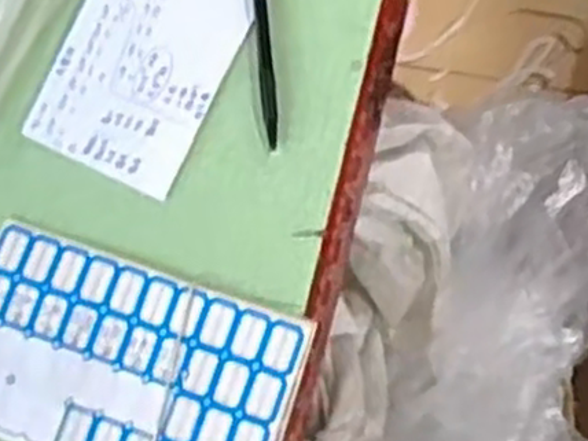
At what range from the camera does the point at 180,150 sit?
0.586 m

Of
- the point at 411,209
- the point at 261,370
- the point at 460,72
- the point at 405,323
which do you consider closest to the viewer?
the point at 261,370

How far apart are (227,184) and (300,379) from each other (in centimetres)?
12.1

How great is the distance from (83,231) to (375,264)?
20.3 centimetres

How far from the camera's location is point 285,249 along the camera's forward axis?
0.563 m

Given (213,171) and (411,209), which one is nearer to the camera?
(213,171)

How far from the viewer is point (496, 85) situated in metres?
1.300

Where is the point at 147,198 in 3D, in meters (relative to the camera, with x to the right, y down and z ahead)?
(-0.087, -0.013, 0.582)

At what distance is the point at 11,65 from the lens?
603 millimetres

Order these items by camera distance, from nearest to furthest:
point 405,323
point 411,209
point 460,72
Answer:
point 411,209 < point 405,323 < point 460,72

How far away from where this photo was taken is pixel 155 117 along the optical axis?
59.1cm

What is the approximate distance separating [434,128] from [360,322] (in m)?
0.149

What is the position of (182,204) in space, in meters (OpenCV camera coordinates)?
(-0.066, -0.010, 0.579)

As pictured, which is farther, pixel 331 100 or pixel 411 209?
pixel 411 209

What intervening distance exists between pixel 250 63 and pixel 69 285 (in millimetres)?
170

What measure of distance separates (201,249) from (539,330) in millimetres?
300

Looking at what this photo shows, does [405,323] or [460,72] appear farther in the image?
[460,72]

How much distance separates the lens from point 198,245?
22.60 inches

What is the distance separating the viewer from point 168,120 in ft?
1.932

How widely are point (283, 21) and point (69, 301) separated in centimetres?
20.9

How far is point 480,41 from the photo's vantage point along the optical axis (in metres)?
1.304

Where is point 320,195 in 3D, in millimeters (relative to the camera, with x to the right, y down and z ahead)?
(15, -14, 566)

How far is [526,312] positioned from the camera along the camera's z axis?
73.9cm
